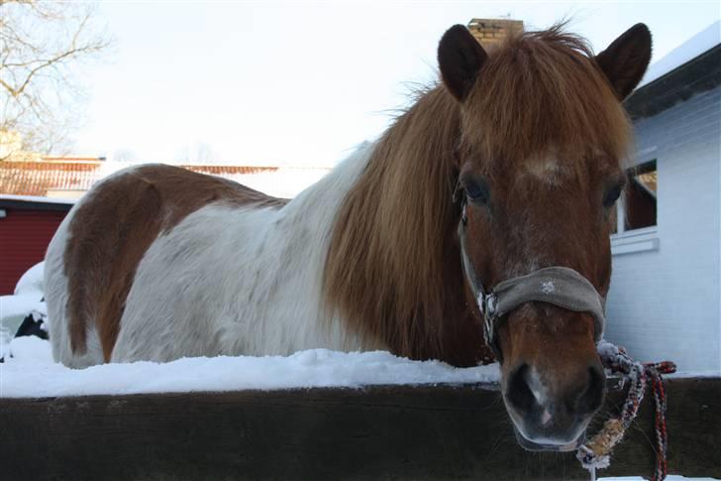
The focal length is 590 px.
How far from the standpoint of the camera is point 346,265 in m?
2.30

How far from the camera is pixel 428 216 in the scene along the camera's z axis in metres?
1.97

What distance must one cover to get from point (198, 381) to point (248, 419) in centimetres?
15

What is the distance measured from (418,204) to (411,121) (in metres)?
0.39

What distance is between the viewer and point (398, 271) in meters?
2.06

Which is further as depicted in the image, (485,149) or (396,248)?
(396,248)

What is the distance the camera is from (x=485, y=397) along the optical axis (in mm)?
1396

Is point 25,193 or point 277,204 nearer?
point 277,204

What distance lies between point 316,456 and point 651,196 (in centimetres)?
805

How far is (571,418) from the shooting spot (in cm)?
125

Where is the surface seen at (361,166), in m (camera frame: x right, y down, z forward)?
(0.01, -0.32, 2.57)

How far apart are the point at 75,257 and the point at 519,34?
3.26m

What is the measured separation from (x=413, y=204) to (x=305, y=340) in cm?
74

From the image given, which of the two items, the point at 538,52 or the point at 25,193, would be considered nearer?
the point at 538,52

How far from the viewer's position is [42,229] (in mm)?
17766

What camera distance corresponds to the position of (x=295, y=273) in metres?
2.60

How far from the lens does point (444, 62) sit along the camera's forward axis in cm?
183

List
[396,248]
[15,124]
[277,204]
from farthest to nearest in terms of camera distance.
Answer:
[15,124] > [277,204] > [396,248]

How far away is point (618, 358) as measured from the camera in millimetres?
1518

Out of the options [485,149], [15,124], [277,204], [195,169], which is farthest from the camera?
[195,169]

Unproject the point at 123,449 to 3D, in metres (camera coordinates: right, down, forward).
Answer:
(-0.55, 0.49, 1.37)

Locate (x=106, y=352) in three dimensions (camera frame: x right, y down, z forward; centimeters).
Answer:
(-159, 70, 369)

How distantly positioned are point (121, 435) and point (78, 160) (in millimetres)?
32497
